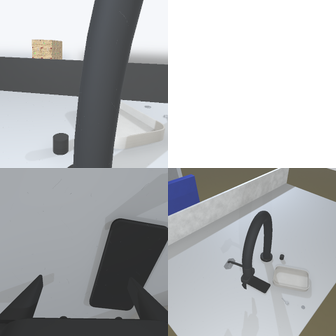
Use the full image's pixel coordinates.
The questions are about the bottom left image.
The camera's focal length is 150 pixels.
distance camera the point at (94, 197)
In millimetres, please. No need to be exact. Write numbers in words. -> One hundred seventy-six millimetres
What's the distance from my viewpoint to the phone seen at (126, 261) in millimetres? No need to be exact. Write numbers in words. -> Two hundred thirteen millimetres
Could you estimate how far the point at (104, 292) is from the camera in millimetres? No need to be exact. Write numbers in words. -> Two hundred forty-four millimetres
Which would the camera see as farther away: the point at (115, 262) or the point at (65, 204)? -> The point at (115, 262)
